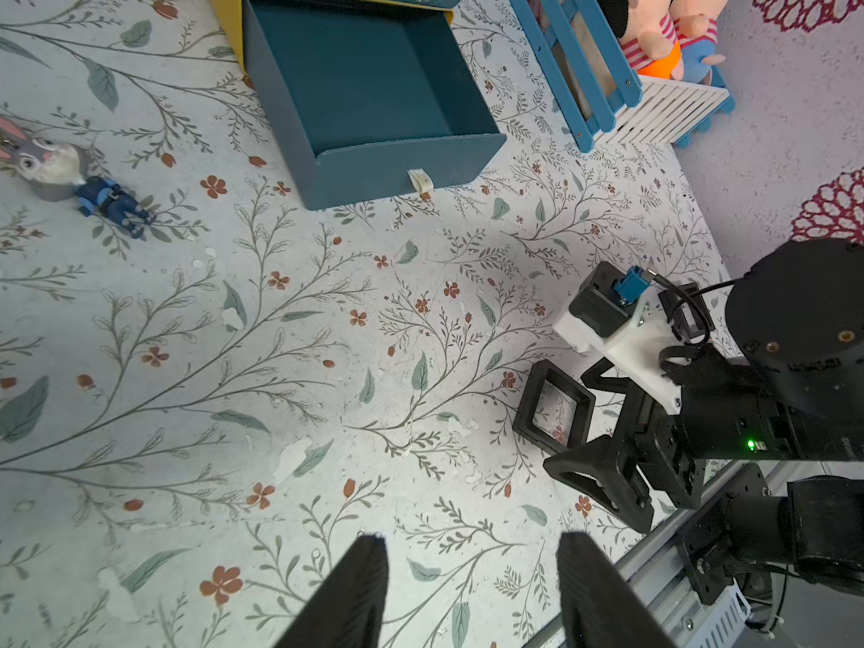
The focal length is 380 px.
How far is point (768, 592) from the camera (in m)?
0.441
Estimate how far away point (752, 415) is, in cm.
22.4
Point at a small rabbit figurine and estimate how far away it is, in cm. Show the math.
Location: (49, 164)
Opposite edges: (49, 200), (73, 145)
Span in pixels = sqrt((73 - 49)^2 + (200 - 145)^2) = 60 px
True span: about 3.3 cm
Depth = focal length * true span / span in pixels = 380 * 3.3 / 60 = 20.9 cm
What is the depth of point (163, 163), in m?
0.265
